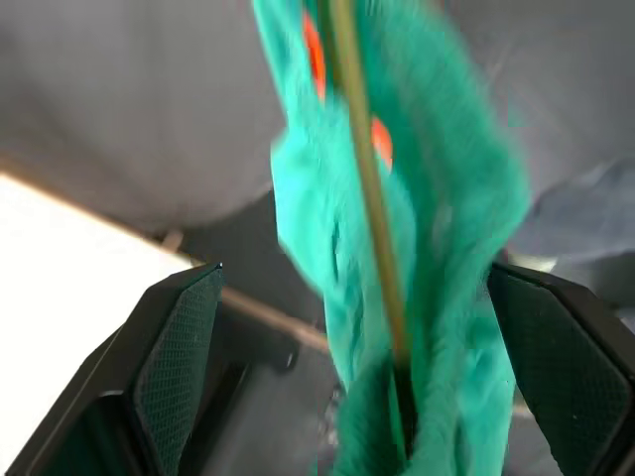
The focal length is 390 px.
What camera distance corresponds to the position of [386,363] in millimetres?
82

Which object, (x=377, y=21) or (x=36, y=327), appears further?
(x=36, y=327)

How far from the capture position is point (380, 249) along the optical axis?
0.082 m

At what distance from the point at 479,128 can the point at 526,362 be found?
52 millimetres

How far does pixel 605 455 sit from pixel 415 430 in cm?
3.1

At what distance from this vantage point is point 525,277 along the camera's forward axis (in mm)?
83

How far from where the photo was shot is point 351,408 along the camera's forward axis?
0.258ft

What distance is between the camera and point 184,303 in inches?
3.07

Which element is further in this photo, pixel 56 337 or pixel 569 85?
pixel 569 85

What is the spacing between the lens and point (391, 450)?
3.04 inches

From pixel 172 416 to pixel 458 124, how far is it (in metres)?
0.084

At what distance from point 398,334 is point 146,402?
5.0 centimetres

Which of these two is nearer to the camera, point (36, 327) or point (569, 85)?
point (36, 327)

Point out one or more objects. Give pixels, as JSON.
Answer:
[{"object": "shorts", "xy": [436, 198]}, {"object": "thin bronze wire", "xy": [361, 170]}]

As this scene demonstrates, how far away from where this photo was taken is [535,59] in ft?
2.976

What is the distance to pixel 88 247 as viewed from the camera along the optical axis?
31.7 cm

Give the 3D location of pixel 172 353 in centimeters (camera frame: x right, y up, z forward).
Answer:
(-2.6, -2.1, 7.1)

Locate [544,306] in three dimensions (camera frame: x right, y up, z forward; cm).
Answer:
(4.6, -1.4, 7.8)
